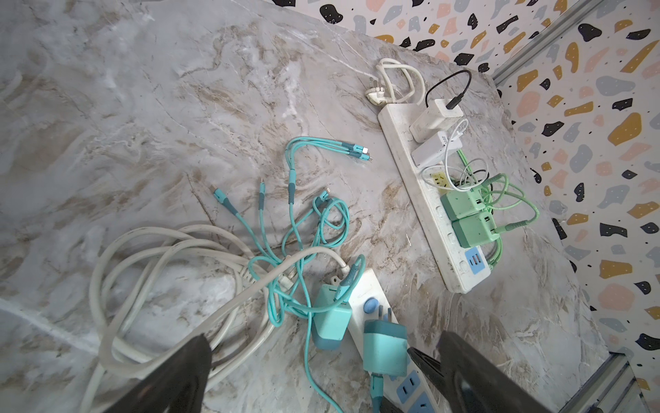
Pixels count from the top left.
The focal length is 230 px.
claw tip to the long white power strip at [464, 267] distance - 32.3 cm
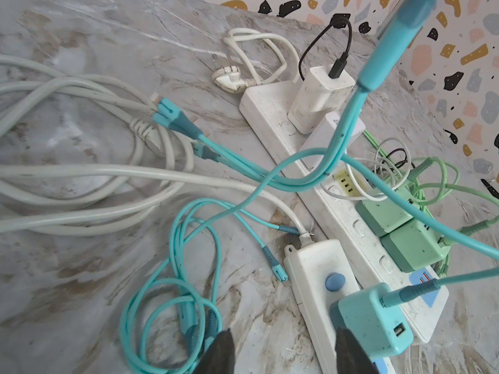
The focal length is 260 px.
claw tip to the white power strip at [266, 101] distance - 23.9 cm
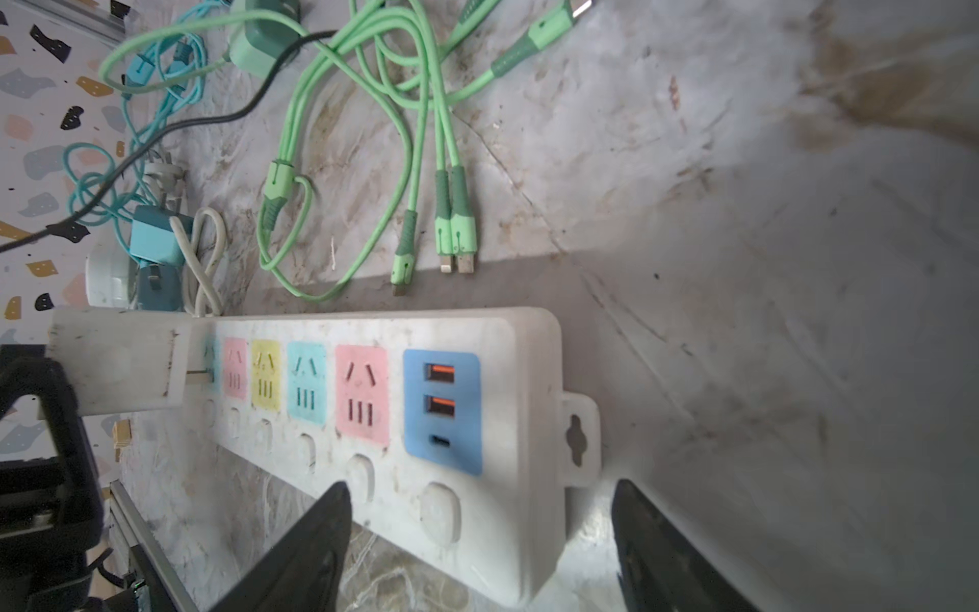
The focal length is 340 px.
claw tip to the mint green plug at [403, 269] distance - 9.6 cm
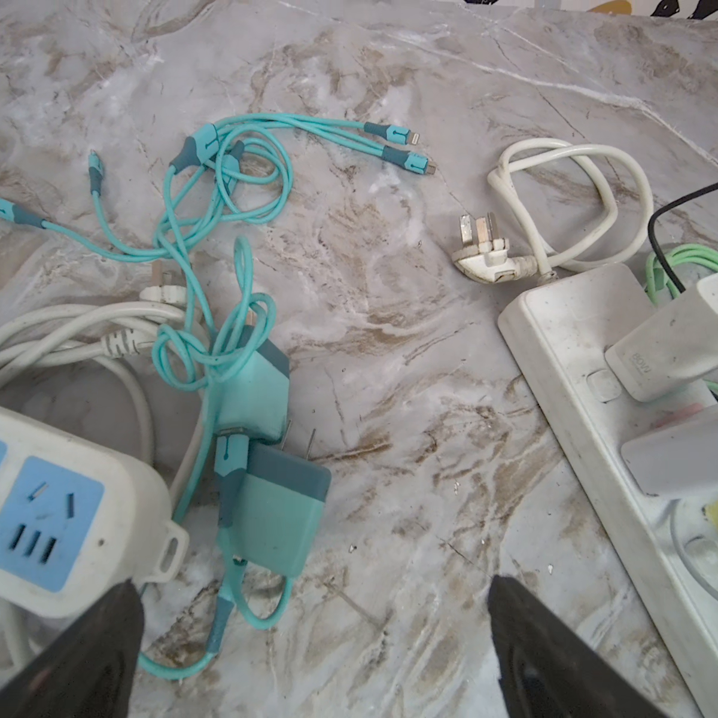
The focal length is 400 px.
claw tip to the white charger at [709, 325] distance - 19.0 cm
